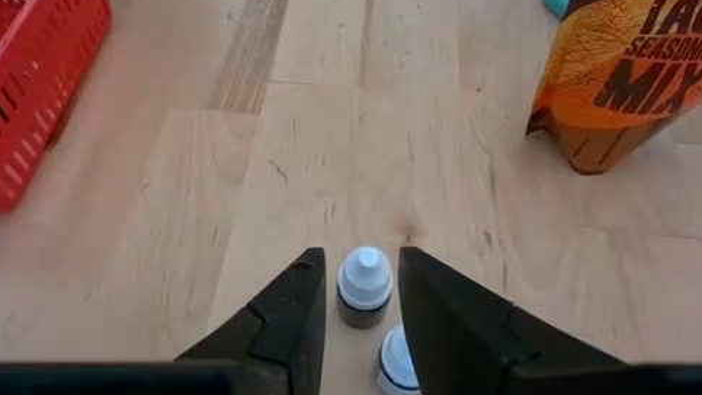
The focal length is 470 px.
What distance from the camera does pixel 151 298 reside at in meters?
0.18

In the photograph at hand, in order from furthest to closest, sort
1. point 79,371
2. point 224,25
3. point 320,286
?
point 224,25
point 320,286
point 79,371

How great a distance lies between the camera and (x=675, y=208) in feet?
0.65

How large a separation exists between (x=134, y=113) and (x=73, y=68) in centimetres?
3.7

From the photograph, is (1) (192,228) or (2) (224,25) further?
(2) (224,25)

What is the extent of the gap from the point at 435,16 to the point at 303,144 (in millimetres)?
107

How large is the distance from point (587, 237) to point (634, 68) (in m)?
0.07

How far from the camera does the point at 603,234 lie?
0.19 meters

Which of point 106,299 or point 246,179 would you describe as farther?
point 246,179

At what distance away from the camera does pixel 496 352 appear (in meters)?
0.06

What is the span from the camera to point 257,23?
0.25 meters

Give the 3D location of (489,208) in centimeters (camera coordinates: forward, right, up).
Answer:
(19.8, 5.6, -0.4)

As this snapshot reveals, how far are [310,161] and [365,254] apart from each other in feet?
0.25

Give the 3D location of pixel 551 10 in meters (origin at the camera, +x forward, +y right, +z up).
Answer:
(0.256, 0.106, 0.100)

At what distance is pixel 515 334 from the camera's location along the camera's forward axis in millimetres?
67

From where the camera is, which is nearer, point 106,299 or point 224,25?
point 106,299

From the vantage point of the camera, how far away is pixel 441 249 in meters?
0.19

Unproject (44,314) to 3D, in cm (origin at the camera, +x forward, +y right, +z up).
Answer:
(17.2, -11.8, -4.5)

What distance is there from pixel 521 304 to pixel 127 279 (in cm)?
15.1

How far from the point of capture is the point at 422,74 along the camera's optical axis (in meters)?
0.23

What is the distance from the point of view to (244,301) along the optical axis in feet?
0.58

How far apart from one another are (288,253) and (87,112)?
12.6 centimetres

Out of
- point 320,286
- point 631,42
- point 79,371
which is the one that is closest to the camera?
point 79,371
